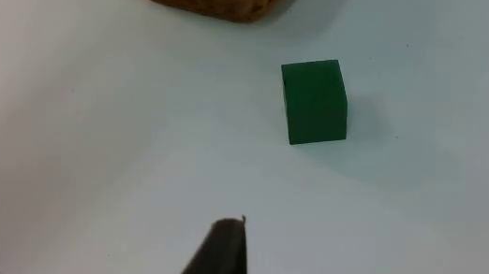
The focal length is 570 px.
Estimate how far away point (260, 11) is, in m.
0.583
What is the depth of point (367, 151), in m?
0.477
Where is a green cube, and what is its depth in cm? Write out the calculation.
Pixel: (315, 101)
Edges: (311, 62), (319, 141)
Apparent span = √((319 − 311)² + (141 − 62)²) = 79 px
Real span ≈ 6.7 cm
Distance = focal length × real span ÷ apparent span = 570 × 6.7 ÷ 79 = 48.3 cm
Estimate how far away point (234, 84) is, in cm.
53.7
